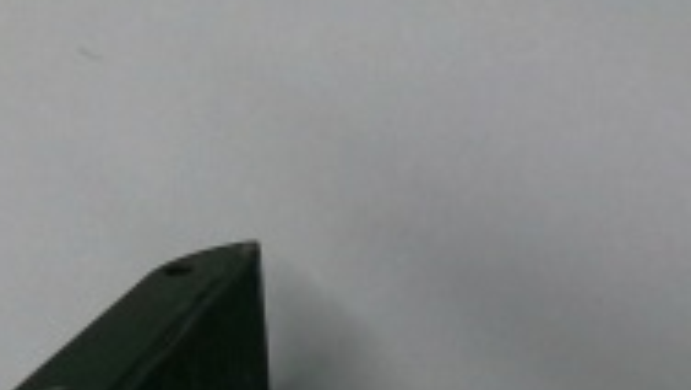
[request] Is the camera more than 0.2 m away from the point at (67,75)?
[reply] no
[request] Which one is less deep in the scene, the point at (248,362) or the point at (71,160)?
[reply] the point at (248,362)
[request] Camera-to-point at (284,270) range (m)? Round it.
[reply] 0.12 m
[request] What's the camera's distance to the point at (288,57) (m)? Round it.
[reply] 0.13 m
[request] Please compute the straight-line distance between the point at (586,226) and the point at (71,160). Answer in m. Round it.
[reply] 0.08 m
